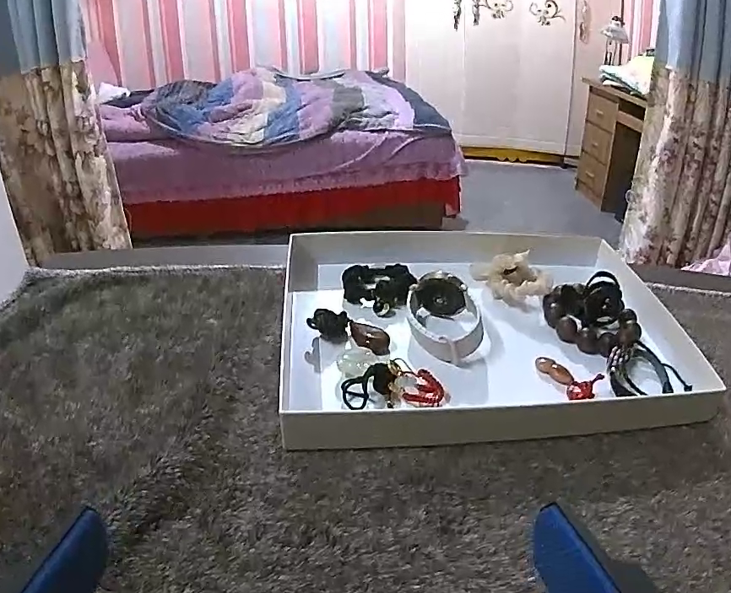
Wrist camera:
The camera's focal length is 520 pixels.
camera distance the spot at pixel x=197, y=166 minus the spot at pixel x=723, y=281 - 1567 mm
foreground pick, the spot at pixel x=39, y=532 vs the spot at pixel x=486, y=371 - The spot at pixel x=39, y=532
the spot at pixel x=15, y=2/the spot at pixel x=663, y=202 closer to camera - The spot at pixel x=15, y=2
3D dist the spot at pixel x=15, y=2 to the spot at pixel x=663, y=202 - 2110 mm
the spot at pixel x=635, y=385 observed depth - 372 mm
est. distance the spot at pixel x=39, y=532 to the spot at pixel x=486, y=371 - 323 mm
